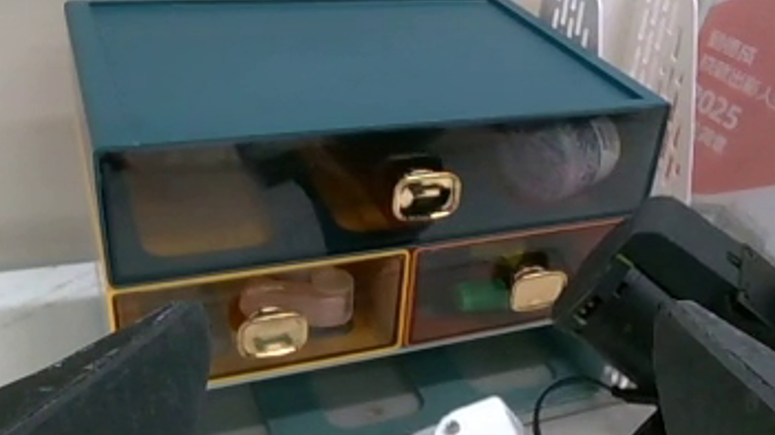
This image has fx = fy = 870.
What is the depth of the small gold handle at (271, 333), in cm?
46.6
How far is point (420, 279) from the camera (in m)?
0.507
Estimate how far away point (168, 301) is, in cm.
44.2
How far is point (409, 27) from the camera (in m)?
0.596
